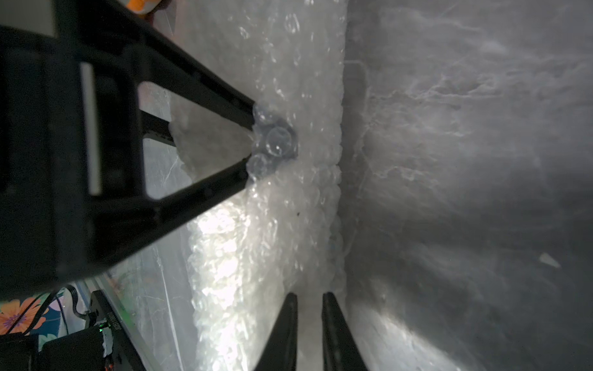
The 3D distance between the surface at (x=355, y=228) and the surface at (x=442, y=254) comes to 46 millimeters.
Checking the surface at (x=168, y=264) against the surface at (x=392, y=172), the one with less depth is the surface at (x=392, y=172).
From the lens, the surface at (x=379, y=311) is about 123 millimeters away.
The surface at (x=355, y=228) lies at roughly 133 millimeters from the camera.
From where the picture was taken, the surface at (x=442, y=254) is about 107 millimeters away.
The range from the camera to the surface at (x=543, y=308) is 86 millimeters.
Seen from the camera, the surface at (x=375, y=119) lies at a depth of 129 millimeters.
